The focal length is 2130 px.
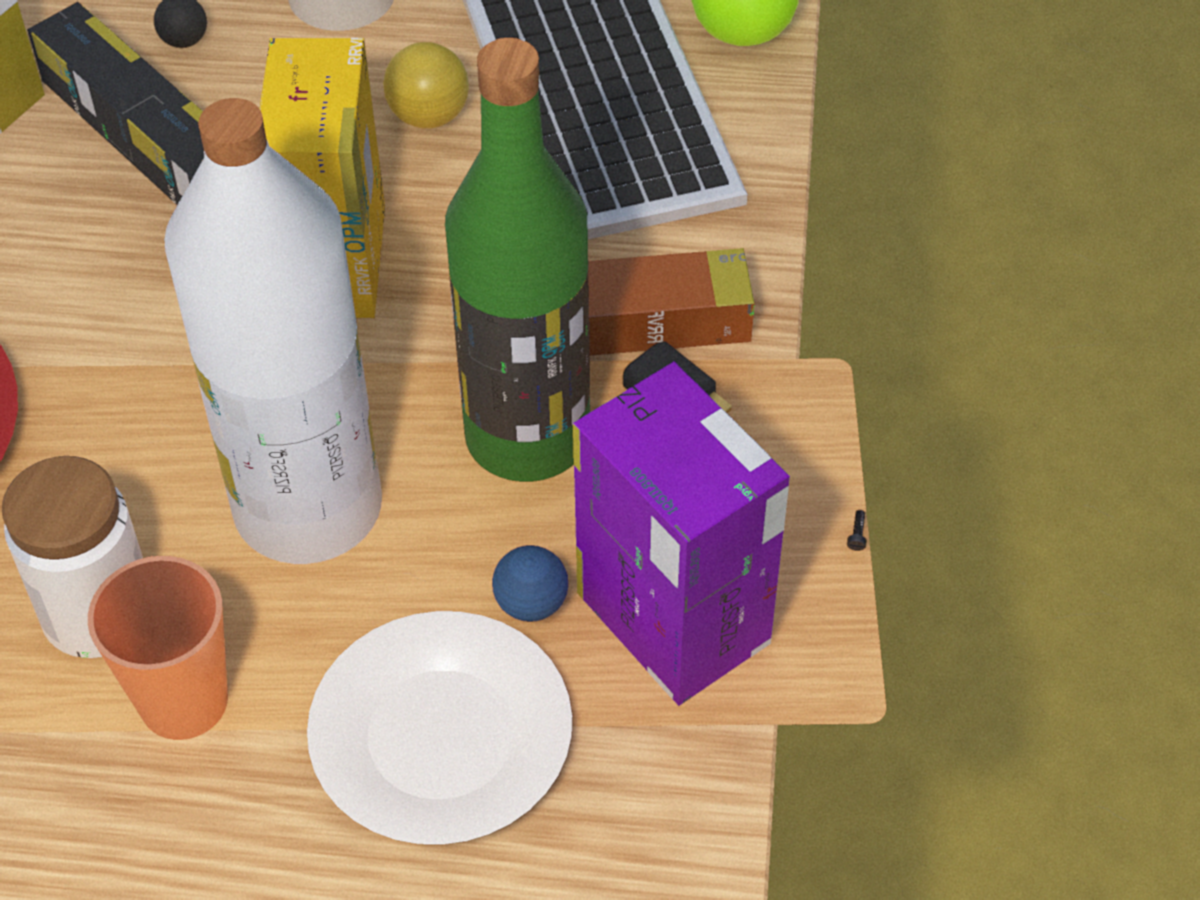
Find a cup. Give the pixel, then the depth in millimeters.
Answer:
(161, 630), 1156 millimeters

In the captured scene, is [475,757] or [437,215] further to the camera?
[437,215]

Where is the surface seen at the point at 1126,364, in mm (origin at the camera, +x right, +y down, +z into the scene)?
(580, -94, 2348)

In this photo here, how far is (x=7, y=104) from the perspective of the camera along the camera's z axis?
142.3 cm

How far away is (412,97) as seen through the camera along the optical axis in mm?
1392

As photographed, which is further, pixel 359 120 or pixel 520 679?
pixel 359 120

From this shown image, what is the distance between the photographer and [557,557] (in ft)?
3.897

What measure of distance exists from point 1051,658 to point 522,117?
4.055 ft

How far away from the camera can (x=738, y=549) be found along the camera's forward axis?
108.1cm

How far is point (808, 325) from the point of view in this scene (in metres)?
2.383

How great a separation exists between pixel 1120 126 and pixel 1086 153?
2.55 inches

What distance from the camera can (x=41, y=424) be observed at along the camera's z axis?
1286 mm

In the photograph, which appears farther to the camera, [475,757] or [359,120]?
[359,120]

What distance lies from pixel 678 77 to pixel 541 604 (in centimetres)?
43.5

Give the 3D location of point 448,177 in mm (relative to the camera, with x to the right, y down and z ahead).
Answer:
(-100, -180, 1406)

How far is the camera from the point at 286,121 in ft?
4.034

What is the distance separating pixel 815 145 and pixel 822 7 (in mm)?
243

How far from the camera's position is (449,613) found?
118.7cm
